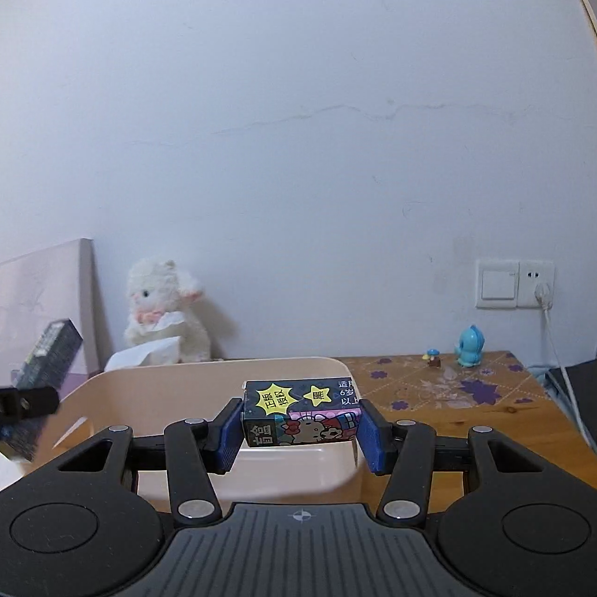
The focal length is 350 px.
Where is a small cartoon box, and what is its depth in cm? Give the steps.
Pixel: (301, 413)
Endpoints: (242, 414), (360, 410)
Size in pixels = √((360 − 242)² + (414 − 410)²) = 118 px
Real size ≈ 4.4 cm
Depth = focal length × real size ÷ size in pixels = 350 × 4.4 ÷ 118 = 13.1 cm
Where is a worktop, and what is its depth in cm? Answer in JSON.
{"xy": [443, 396], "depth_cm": 47.8}
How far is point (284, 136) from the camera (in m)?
0.548
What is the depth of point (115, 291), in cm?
68.7
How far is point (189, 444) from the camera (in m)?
0.084
